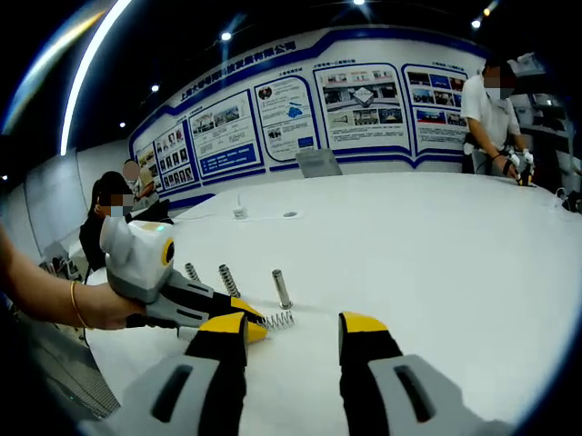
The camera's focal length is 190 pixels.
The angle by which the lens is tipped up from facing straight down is 70 deg.
